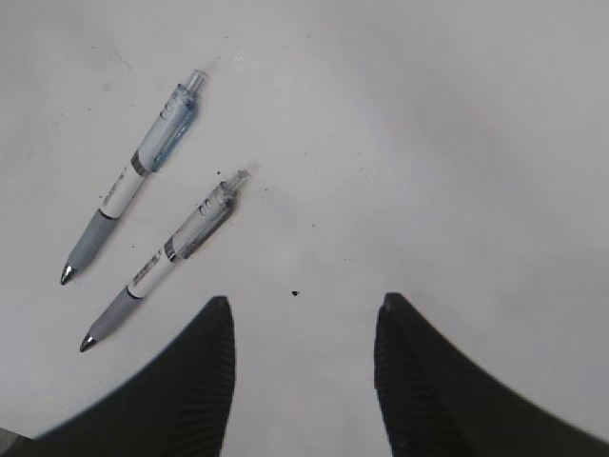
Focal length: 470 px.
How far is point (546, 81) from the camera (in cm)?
21.0
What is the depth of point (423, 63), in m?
0.22
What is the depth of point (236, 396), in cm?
26.9
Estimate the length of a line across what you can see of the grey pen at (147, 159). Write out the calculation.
Real size ≈ 14.5 cm
Edges: (71, 278), (204, 73)
Size in pixels = √((204 − 71)² + (278 − 73)²) = 244 px
